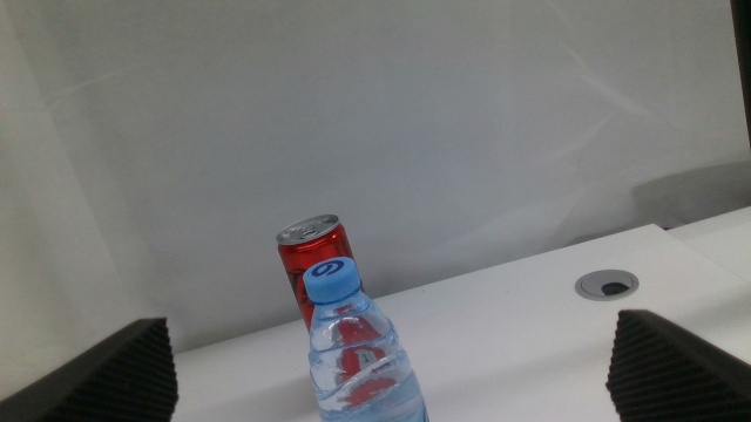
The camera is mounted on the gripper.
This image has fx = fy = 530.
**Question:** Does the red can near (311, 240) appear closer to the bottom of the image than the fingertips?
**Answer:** No.

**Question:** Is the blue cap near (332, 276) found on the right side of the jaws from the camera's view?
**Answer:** No.

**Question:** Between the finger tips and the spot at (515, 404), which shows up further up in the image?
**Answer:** In the image, the finger tips appear further up.

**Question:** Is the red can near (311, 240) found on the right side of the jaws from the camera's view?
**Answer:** No.

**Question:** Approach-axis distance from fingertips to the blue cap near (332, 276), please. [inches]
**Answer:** 6.4 in.

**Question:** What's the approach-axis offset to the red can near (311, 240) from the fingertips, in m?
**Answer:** Still 0.281 m.

